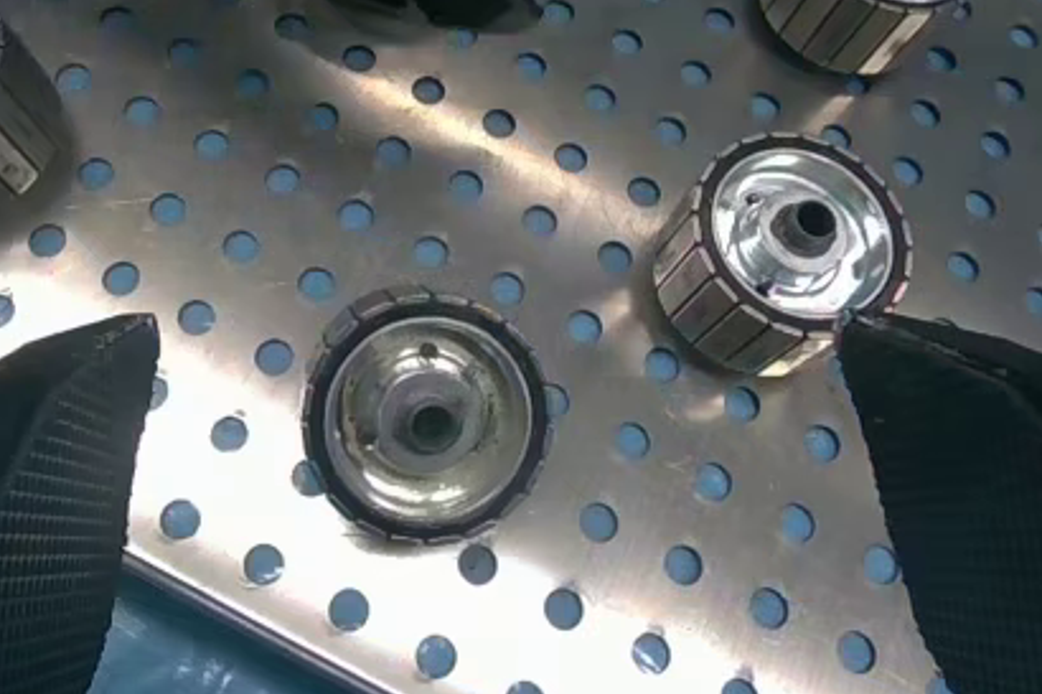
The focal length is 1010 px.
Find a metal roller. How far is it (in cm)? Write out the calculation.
Location: (789, 237)
Edges: (668, 319), (881, 181)
Apparent span = √((881 − 668)² + (319 − 181)²) = 254 px
True span ≈ 4.5 cm
Depth = focal length × true span ÷ apparent span = 1010 × 4.5 ÷ 254 = 17.9 cm
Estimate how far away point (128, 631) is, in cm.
16.2
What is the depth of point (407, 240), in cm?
19.4
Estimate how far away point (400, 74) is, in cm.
20.9
